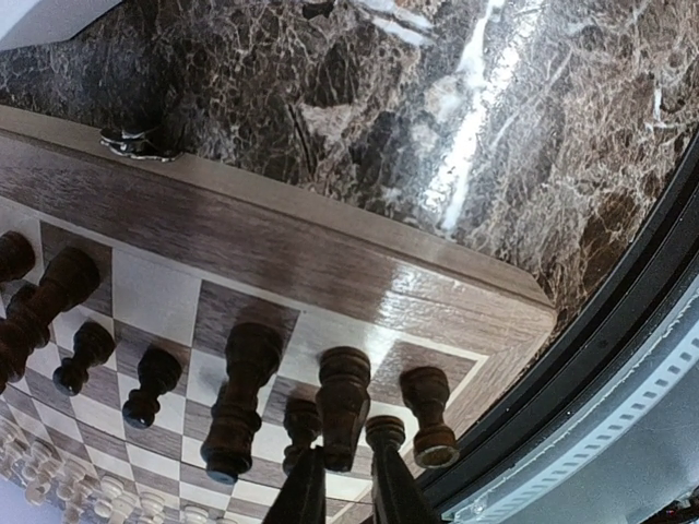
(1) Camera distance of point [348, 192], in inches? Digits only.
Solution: 4.5
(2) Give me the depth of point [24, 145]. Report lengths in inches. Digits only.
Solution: 3.2
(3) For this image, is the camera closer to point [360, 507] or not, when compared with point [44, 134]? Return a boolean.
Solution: False
